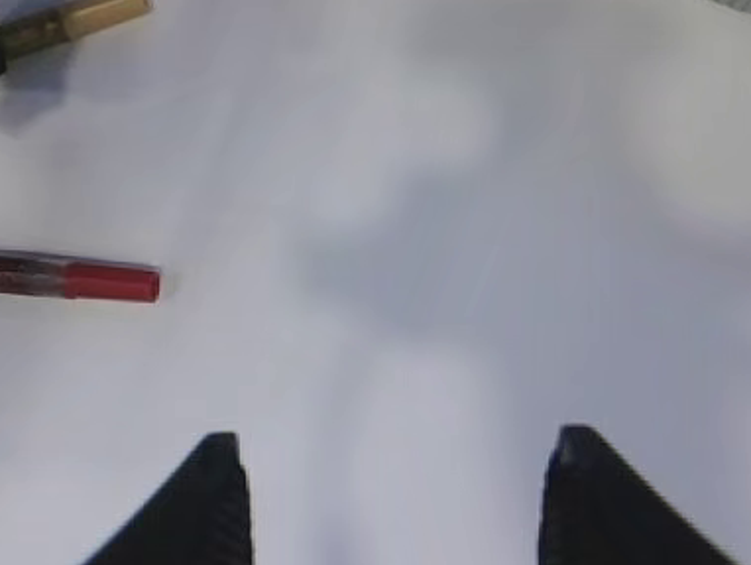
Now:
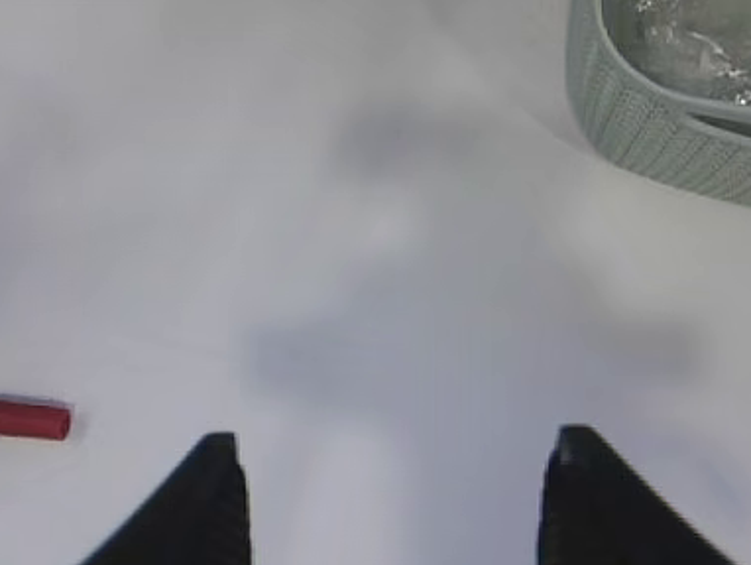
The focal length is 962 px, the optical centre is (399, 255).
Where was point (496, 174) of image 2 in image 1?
[583, 16]
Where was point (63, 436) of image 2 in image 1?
[153, 297]
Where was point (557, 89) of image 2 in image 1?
out of view
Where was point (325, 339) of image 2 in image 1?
[408, 196]
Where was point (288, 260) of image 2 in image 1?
[367, 117]
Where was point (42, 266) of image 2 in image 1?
[121, 131]
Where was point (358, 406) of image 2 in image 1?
[444, 263]
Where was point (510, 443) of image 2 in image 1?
[601, 297]
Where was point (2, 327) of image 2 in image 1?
[88, 193]
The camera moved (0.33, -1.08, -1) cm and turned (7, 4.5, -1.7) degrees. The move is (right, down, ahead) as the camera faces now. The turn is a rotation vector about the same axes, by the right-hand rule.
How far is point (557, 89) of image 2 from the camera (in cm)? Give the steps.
Same point in image 1: out of view, so can't triangulate
Depth ≈ 41.2 cm
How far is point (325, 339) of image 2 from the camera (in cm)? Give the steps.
Same point in image 1: (408, 196)
Lens distortion: small
Without the rotation = (408, 196) rotated by (-7, -4.5, 1.7) degrees = (332, 313)
Disparity in y = 313 − 339 = -26 px
Pixels from centre = 313 − 255 = 58 px
Depth = (focal length × move down − pixels from centre × move ahead) ÷ disparity = (962 × (-1.08) − 58 × (-1)) ÷ (-26) = (-1038.96 − (-58)) ÷ (-26) = -980.96 ÷ (-26) = 37.7 cm
